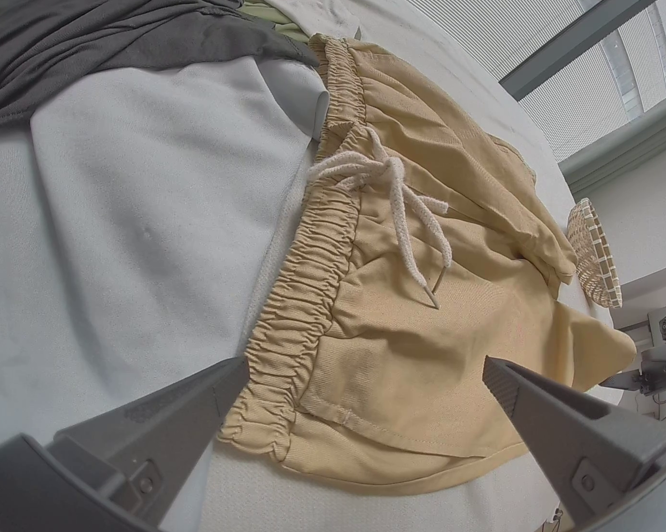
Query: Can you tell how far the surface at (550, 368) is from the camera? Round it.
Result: 22 centimeters
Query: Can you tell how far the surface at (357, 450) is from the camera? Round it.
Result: 10 centimeters
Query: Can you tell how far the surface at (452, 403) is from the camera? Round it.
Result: 14 centimeters
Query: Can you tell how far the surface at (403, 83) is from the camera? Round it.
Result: 20 centimeters
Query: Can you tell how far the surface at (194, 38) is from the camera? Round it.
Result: 10 centimeters
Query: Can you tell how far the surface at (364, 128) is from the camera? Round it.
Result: 14 centimeters
